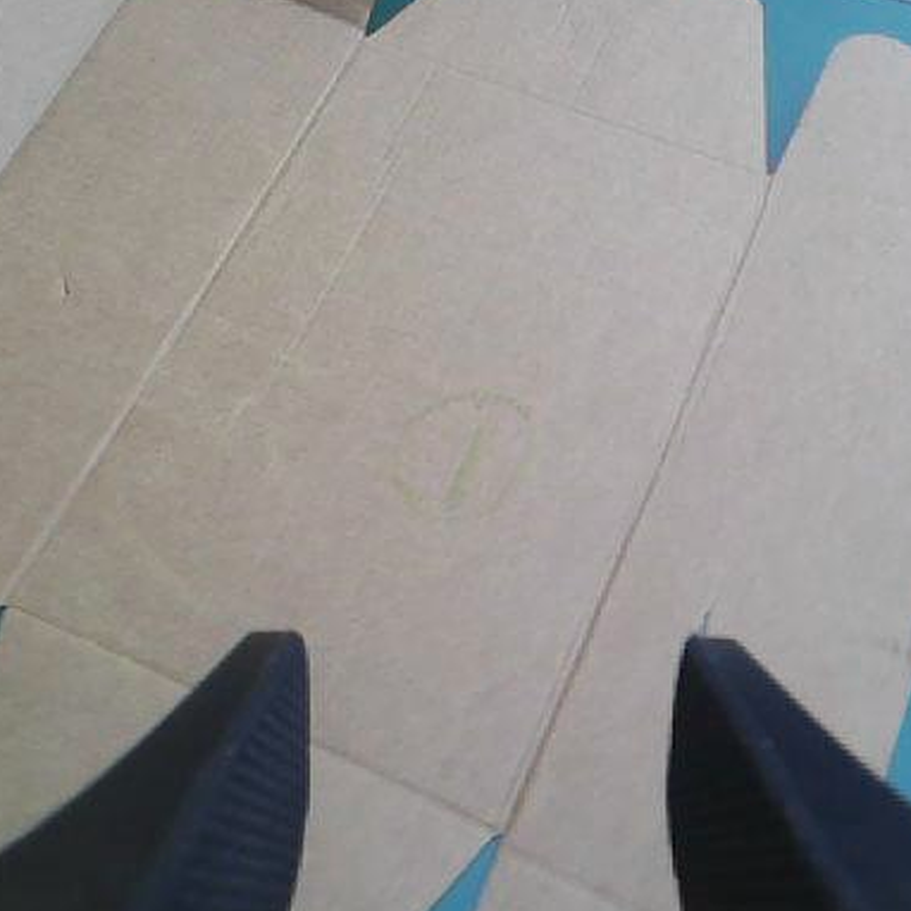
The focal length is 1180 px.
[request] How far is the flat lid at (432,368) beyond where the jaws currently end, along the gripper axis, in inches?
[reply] 12.4 inches
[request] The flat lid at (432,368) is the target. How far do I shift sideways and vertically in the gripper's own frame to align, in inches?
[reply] left 0.8 inches; down 2.7 inches
